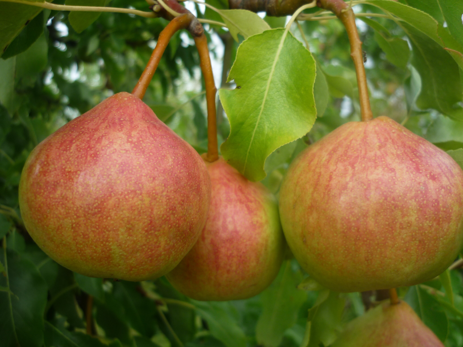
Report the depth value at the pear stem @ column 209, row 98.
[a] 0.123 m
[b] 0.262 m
[b] 0.262 m
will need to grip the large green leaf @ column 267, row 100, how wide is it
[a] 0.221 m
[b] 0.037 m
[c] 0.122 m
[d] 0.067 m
[b] 0.037 m
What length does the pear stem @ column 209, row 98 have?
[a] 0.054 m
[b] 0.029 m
[a] 0.054 m
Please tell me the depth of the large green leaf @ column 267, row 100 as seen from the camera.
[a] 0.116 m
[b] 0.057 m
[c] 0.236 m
[c] 0.236 m
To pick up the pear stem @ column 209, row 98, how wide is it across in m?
0.004 m
